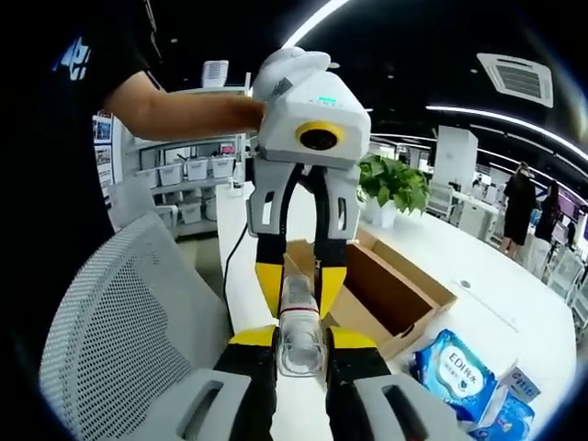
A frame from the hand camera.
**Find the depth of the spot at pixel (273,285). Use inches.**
5.7 in.

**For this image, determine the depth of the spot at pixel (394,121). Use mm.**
4597 mm.

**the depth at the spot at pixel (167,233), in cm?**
24.5 cm.

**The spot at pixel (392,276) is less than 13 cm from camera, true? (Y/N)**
N.

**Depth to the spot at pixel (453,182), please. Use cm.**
389.2 cm.

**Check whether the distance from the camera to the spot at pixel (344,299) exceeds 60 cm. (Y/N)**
N.

